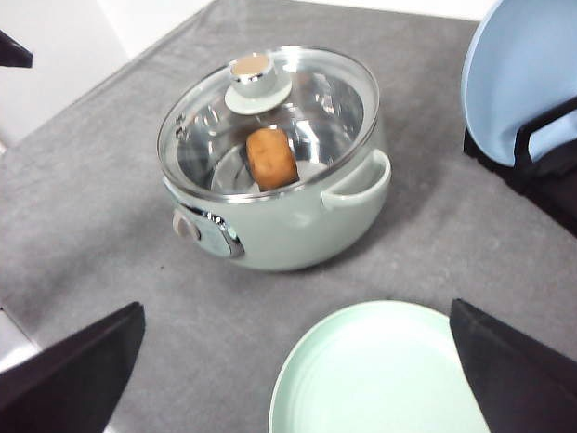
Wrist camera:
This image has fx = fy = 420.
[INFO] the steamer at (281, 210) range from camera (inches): 15
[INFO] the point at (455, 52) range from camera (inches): 26
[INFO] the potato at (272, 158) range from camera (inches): 18
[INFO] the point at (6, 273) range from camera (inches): 23
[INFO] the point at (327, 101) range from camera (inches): 20
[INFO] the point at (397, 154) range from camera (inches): 22
